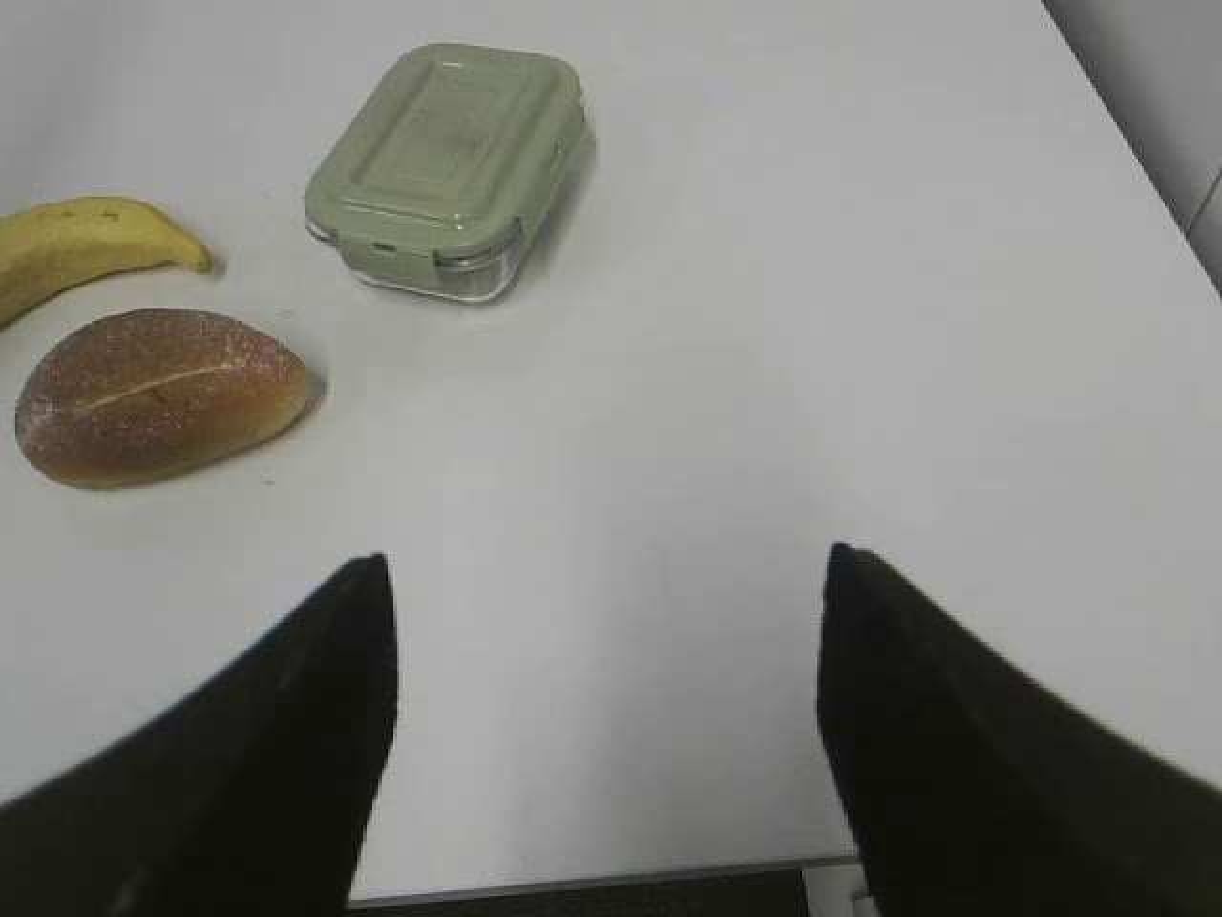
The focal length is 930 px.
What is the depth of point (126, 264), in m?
0.464
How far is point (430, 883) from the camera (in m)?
0.310
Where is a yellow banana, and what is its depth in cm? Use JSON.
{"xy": [88, 245], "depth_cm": 45.1}
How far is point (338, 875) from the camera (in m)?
0.098
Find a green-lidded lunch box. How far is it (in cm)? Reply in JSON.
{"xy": [449, 165], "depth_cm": 42.5}
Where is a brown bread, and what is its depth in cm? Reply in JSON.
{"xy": [163, 396], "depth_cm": 37.0}
